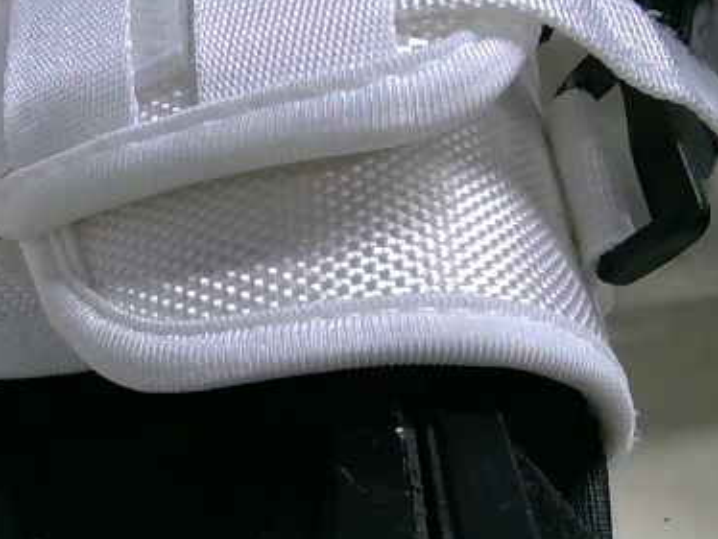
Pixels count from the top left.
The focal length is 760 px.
I'd like the distance from the camera to the surface at x=672, y=150. Answer in millimetres. Number only. 111
What depth does the camera see the surface at x=365, y=273 at (millimetres)? Number only. 75
The surface at x=672, y=150 to the surface at x=359, y=455, how far (millimetres)? Number only. 71
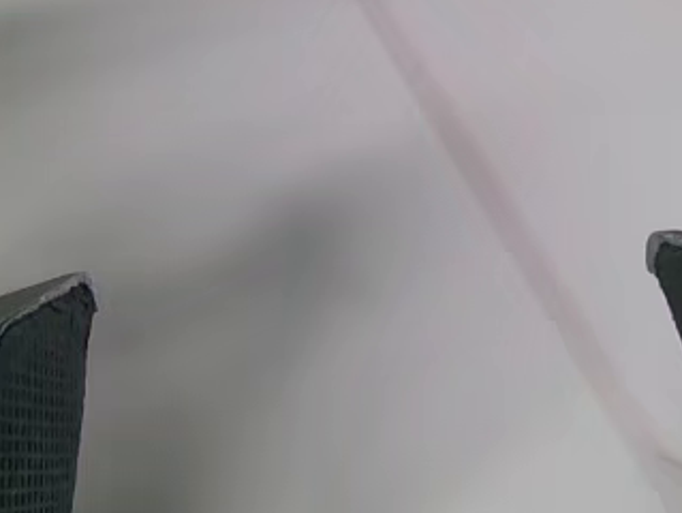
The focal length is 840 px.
I'd like the distance from the camera to the surface at x=501, y=283. Answer in millimetres. Number only. 220
What depth does the camera see the surface at x=469, y=240 at (millimetres)? Number only. 219
The surface at x=296, y=221 to the surface at x=321, y=291, how far (millimetres)? Number only. 17
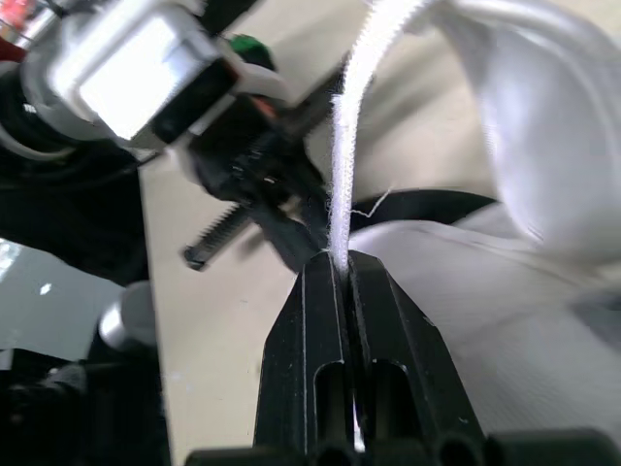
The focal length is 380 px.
I'd like the distance from the camera to the surface at x=228, y=293. Answer in millimetres. Number only. 209
What depth does the camera see the surface at x=342, y=223 at (millimetres)? Number only. 87
The surface at x=390, y=313 to the surface at x=89, y=70, how far (millimetres)? Number only. 110
